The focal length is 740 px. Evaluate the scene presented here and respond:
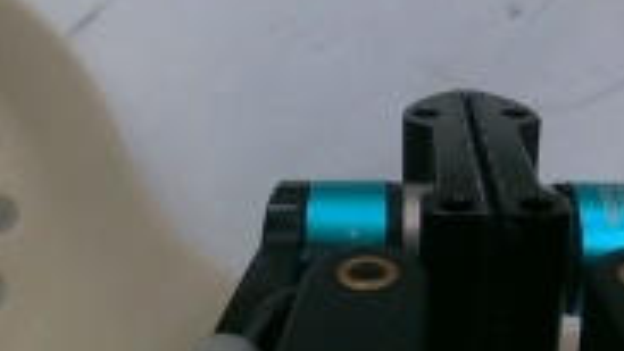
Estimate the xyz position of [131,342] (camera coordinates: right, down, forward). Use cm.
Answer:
(-2.2, 2.1, 9.9)

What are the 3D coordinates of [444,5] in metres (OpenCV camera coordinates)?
(0.029, -0.036, 0.155)

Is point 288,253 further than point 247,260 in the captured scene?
No

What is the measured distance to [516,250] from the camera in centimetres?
7.3

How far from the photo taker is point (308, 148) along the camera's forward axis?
143mm

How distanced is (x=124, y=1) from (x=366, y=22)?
53mm

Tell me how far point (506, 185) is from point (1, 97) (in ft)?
0.312

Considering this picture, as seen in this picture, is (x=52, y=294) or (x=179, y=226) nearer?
(x=52, y=294)

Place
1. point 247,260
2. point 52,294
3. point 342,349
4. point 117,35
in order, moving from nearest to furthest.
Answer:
point 342,349 < point 52,294 < point 247,260 < point 117,35

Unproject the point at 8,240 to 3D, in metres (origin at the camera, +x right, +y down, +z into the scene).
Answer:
(-0.043, 0.009, 0.113)

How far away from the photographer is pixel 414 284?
0.068m

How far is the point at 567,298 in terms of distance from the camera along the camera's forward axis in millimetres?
76

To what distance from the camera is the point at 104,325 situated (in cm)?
9.9

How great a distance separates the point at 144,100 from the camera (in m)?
0.152

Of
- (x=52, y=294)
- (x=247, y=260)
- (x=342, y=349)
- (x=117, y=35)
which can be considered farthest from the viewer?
(x=117, y=35)

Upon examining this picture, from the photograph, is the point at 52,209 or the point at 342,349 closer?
the point at 342,349

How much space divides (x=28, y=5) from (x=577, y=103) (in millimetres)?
116

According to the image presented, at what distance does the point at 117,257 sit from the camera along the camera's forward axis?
106 millimetres

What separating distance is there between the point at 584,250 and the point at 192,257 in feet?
0.196

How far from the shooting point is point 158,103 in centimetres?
15.2

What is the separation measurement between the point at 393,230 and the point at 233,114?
75 mm

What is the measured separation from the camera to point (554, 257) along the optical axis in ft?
0.239

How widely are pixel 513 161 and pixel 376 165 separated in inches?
2.29
